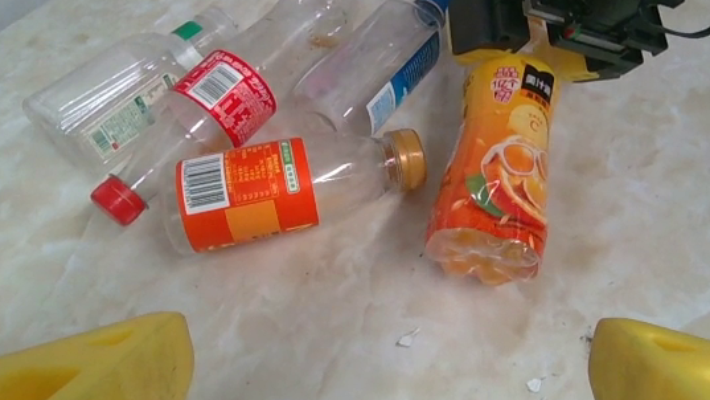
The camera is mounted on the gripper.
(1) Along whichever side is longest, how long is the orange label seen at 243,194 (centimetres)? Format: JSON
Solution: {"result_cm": 7.6}
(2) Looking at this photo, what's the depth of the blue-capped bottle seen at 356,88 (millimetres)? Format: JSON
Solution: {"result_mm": 357}
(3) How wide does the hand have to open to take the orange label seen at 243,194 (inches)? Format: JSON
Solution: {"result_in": 2.1}
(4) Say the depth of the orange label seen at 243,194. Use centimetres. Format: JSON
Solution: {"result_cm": 29.6}
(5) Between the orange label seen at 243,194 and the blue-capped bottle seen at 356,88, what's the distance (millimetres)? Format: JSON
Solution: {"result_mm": 109}
